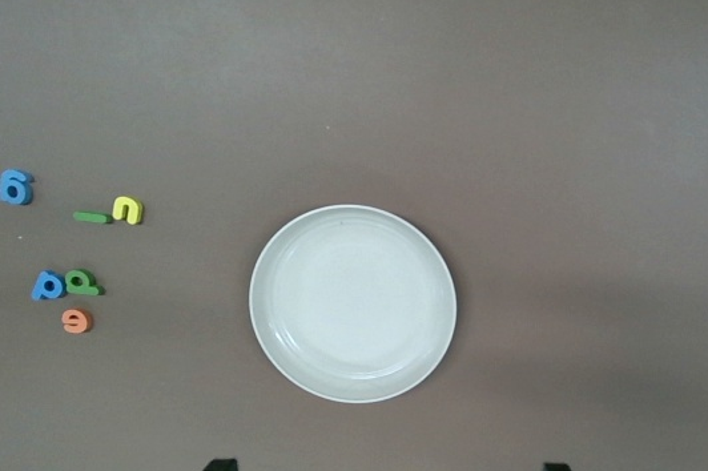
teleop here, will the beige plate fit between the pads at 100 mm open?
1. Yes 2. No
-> 2.
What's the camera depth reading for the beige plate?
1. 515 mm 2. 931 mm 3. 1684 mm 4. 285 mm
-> 1.
